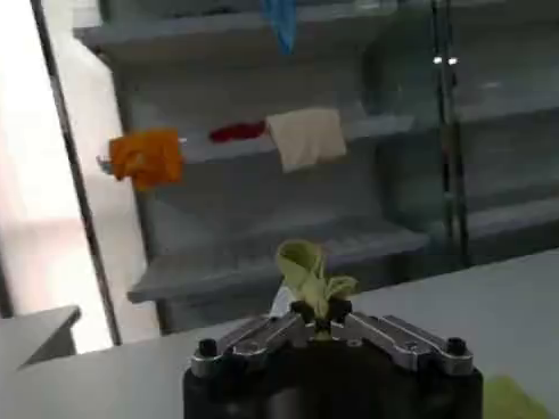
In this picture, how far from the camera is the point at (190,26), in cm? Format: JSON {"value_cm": 104.6}
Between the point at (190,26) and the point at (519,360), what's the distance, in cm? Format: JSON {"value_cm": 106.2}
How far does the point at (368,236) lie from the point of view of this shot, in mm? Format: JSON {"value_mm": 1250}
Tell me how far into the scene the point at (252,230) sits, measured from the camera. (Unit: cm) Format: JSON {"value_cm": 145.0}
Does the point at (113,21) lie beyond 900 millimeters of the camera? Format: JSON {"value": true}
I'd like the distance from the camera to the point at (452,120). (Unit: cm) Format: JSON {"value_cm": 98.1}
